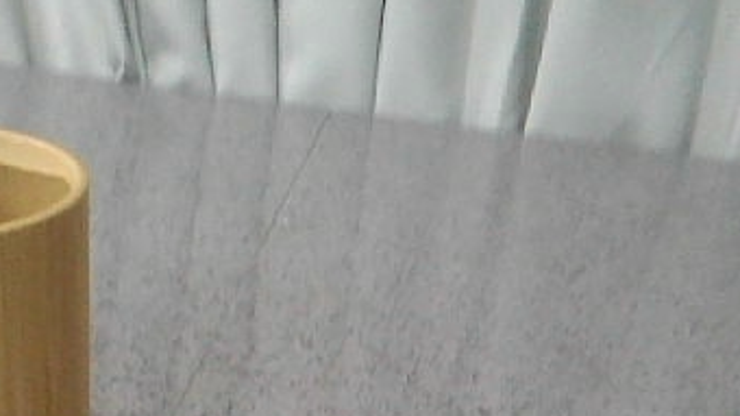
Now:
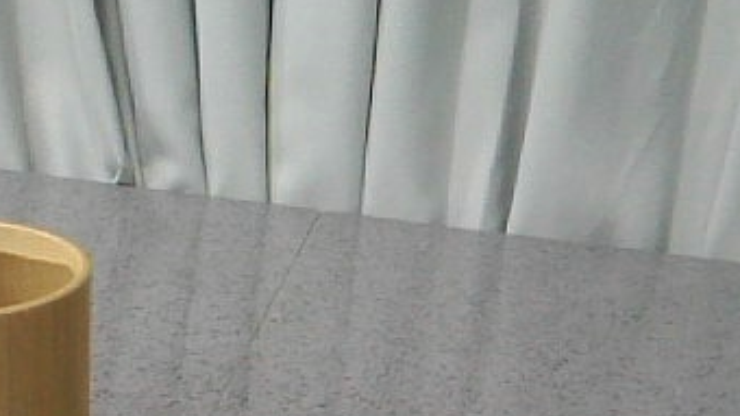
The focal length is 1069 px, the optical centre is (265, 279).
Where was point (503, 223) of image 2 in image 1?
[522, 121]
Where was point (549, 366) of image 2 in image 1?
[566, 275]
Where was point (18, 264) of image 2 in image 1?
[12, 176]
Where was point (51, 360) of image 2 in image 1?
[47, 284]
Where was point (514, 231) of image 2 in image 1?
[532, 132]
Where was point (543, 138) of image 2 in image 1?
[565, 32]
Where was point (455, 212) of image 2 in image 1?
[473, 109]
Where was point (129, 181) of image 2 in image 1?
[133, 76]
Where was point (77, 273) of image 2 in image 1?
[74, 186]
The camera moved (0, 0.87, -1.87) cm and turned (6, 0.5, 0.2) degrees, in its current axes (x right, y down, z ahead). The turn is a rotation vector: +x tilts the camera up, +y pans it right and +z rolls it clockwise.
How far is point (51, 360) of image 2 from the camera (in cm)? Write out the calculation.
Same point in image 1: (47, 284)
Lens distortion: small
Without the rotation = (47, 284) rotated by (-6, -0.5, -0.2) degrees = (36, 397)
Parallax in y = 397 - 360 = 37 px
Pixels from centre = 397 - 279 = 118 px
Depth = (focal length · move down - pixels from centre · move ahead) / parallax = (1069 · 0.87 - 118 · (-1.87)) / 37 = (930.03 - (-220.66)) / 37 = 1150.69 / 37 = 31.1 cm
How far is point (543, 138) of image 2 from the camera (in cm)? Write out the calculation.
Same point in image 1: (565, 32)
Lens distortion: small
Without the rotation = (565, 32) rotated by (-6, -0.5, -0.2) degrees = (549, 147)
Parallax in y = 147 - 138 = 9 px, too small to triangulate
Estimated depth ≈ 76.0 cm
